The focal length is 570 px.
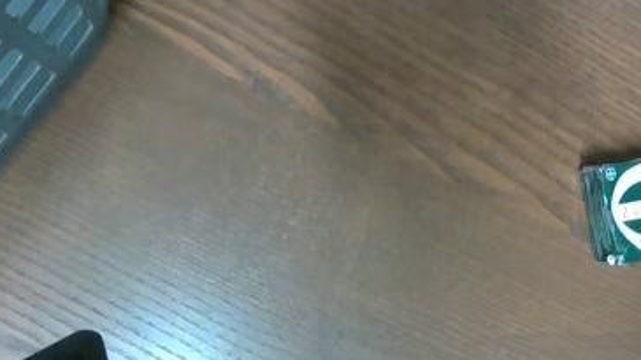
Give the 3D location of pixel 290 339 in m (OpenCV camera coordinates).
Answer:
(-0.016, 0.093, 0.339)

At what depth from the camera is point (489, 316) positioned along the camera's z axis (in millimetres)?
345

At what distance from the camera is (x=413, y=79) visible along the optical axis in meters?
0.355

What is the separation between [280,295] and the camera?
0.341 m

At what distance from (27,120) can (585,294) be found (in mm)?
340

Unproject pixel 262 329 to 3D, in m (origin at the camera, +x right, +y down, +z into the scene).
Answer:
(-0.032, 0.087, 0.339)

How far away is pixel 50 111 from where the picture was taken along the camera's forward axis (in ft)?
1.125

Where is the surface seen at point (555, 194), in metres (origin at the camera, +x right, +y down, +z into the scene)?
(0.151, 0.009, 0.353)

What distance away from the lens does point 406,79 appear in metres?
0.355

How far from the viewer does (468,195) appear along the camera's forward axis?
1.150 feet

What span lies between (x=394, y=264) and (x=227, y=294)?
0.326 ft

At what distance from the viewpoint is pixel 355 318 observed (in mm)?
341

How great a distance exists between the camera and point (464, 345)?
343 mm

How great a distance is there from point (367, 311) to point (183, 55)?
0.620 feet

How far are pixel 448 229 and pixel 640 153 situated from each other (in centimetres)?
14.1

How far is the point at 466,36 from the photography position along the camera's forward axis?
35.9 centimetres

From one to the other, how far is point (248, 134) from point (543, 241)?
7.69 inches
